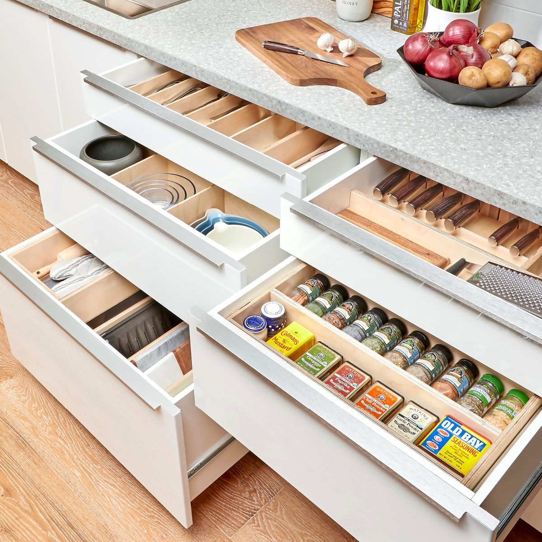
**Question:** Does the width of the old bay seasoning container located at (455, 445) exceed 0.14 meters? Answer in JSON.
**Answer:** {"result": false}

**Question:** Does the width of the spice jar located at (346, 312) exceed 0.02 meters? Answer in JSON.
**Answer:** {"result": true}

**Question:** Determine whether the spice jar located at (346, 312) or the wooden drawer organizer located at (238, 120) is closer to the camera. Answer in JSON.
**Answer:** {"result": "spice jar"}

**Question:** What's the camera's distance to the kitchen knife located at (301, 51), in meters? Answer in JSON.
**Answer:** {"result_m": 1.839}

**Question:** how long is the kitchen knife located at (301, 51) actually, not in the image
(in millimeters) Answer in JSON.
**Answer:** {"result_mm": 176}

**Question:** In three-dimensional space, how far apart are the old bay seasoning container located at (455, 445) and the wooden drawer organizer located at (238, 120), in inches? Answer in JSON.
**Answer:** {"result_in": 33.8}

